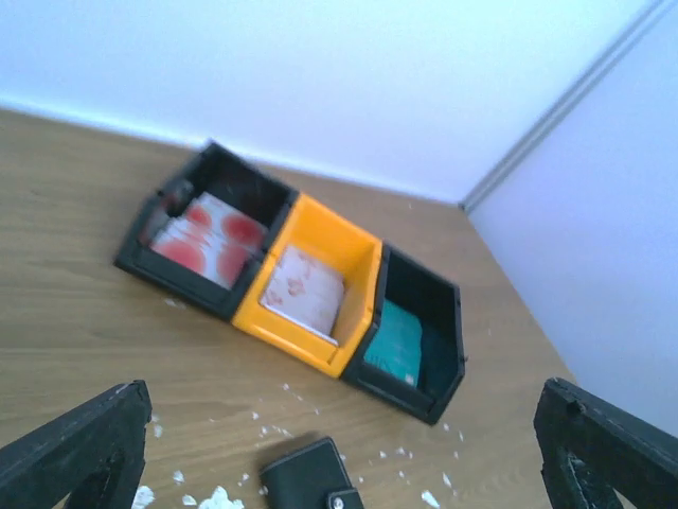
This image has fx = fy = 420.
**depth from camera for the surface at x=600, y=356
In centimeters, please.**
roughly 71 cm

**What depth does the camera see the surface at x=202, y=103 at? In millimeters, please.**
roughly 554 mm

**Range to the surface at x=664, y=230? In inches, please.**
roughly 25 in

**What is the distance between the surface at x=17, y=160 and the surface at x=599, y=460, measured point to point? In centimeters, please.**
roughly 53 cm

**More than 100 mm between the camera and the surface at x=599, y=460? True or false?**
false

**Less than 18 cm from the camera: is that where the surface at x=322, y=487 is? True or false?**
false

